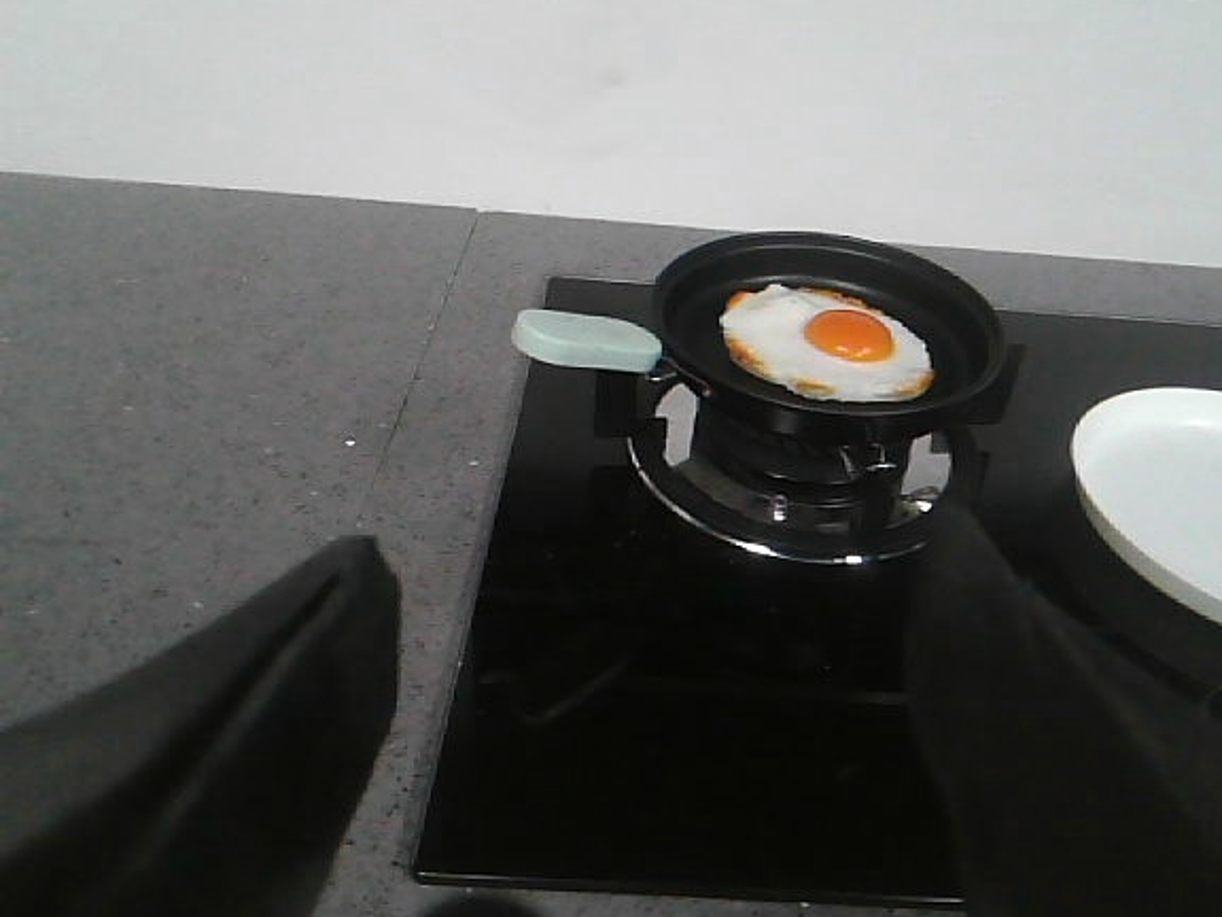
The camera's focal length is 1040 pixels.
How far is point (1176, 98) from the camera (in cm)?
70.8
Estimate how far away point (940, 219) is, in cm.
75.5
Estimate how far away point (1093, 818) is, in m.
0.084
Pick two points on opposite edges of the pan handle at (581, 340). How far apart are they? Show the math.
Real size ≈ 6.2 cm
Edges: (512, 332), (661, 351)
Size in pixels = √((661 - 512)² + (351 - 332)²) = 150 px
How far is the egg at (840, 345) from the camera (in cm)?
48.9
